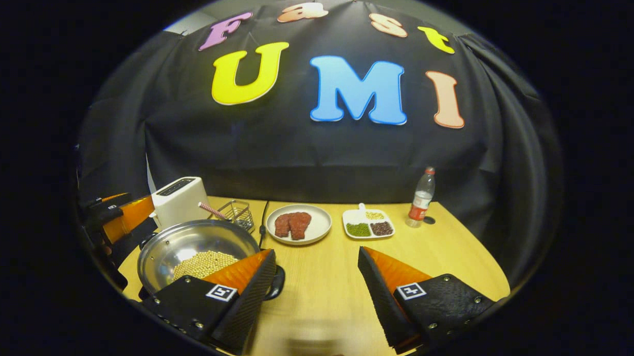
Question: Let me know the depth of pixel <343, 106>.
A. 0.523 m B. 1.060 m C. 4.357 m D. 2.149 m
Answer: A

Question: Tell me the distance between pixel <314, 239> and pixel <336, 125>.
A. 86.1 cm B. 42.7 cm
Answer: B

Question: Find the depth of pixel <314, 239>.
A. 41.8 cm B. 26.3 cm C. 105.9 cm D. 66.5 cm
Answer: A

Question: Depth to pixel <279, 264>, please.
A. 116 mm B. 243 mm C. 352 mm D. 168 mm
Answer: C

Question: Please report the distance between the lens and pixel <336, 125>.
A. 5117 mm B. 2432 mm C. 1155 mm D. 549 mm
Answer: D

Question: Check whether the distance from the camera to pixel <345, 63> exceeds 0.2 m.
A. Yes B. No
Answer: A

